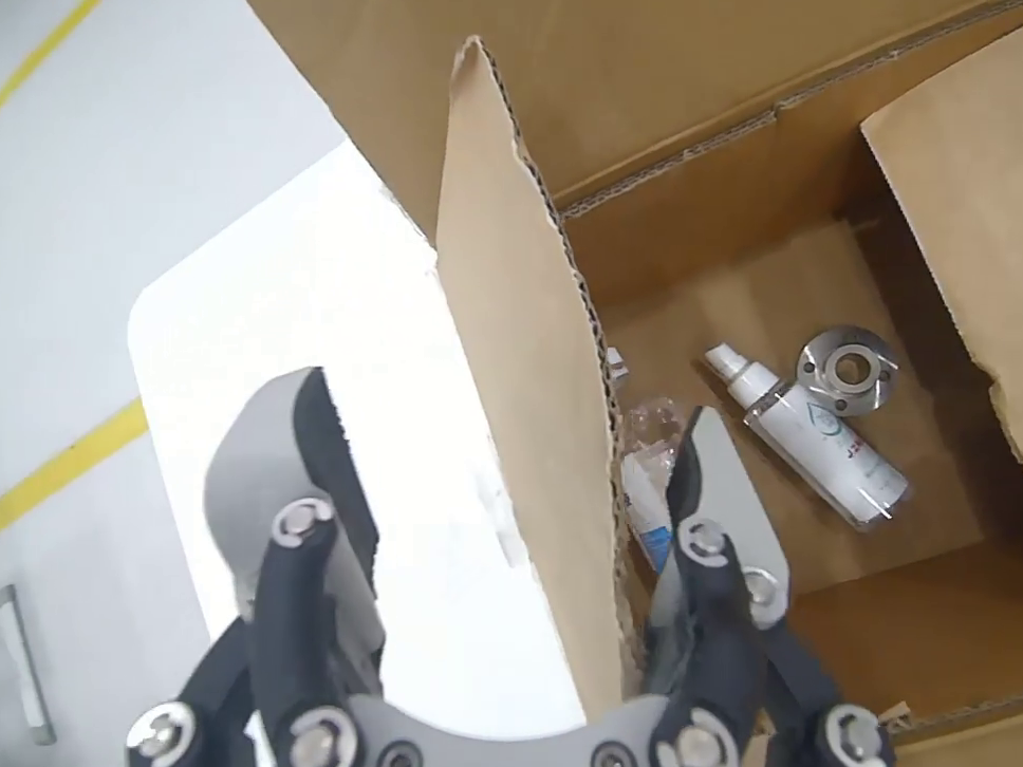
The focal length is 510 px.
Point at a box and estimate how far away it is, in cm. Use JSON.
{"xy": [909, 93], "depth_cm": 19.8}
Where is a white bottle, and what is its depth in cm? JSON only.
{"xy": [811, 438], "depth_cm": 28.6}
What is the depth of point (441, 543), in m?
0.40
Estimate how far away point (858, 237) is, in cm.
31.3
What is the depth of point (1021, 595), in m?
0.20
